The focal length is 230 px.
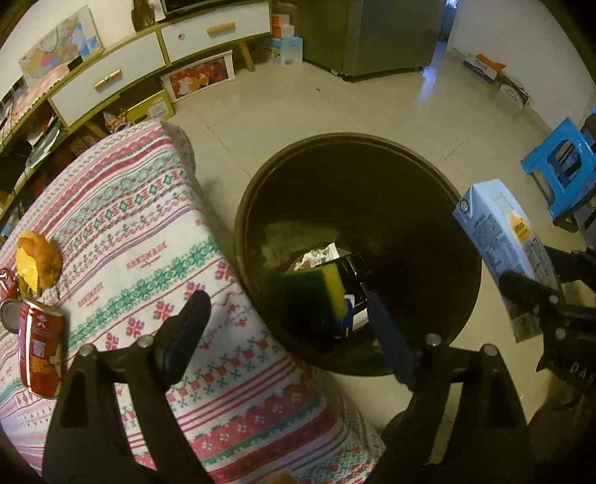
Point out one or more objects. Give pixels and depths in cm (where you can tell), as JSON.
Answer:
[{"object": "green-and-yellow sponge", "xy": [308, 298]}, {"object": "orange-brown food scrap", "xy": [38, 260]}, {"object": "blue stool", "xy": [559, 164]}, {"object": "TV cabinet", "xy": [111, 75]}, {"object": "red can", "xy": [38, 353]}, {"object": "dark round trash bin", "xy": [354, 135], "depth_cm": 23.4}]

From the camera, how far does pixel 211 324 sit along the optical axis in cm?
13.1

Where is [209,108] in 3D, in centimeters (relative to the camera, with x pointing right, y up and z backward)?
(-29.9, 47.9, -73.7)

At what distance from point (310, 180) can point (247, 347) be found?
190 mm

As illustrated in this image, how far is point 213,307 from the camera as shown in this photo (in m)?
0.136

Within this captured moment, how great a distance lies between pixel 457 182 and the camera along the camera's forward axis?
61.1 cm

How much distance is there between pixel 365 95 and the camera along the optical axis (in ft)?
2.537

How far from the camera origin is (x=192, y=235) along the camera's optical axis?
0.160 meters

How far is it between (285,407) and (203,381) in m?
0.051

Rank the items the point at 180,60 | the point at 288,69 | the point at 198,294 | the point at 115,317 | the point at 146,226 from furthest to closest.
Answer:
1. the point at 288,69
2. the point at 180,60
3. the point at 146,226
4. the point at 115,317
5. the point at 198,294

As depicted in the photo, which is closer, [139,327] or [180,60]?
[139,327]

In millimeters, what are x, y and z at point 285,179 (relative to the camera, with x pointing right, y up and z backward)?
(-3, 57, -233)

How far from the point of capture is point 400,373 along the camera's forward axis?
0.215ft

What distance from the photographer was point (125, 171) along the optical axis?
0.626 ft

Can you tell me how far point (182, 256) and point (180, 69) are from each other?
91.4 centimetres

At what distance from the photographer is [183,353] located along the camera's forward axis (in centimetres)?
7.4

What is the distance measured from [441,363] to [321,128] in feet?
2.357

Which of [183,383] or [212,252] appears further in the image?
[212,252]
